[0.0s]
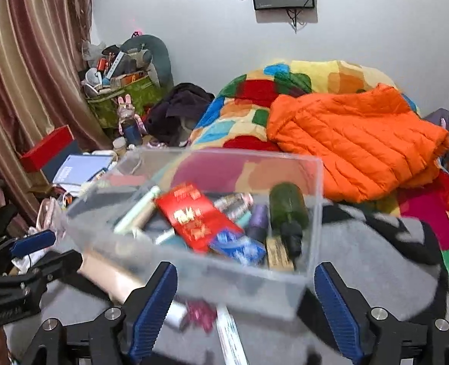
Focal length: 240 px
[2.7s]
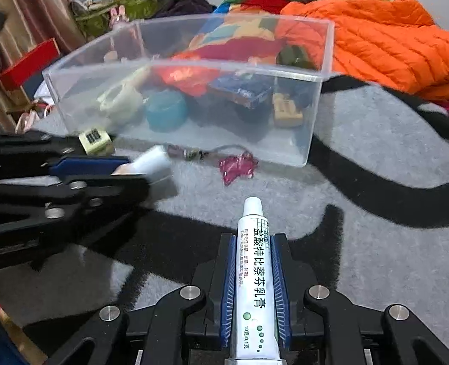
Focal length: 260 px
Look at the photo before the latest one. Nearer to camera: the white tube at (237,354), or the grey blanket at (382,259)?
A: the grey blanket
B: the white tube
B

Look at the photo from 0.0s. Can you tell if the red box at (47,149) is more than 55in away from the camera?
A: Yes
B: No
B

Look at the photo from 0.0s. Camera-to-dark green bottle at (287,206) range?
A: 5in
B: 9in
B

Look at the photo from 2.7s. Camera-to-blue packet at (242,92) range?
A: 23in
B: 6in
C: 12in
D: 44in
B

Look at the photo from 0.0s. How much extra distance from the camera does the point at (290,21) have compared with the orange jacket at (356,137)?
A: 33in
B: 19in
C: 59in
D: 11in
A

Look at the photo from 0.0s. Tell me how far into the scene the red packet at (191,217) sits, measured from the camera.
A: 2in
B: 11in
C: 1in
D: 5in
B

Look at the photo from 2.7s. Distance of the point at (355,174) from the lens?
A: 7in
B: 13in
A

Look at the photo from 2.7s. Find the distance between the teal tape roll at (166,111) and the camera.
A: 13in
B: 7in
B

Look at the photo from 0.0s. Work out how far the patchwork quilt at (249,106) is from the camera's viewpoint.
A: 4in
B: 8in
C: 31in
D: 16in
C

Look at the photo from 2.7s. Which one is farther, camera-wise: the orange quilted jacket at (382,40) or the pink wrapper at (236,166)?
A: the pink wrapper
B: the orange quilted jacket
B

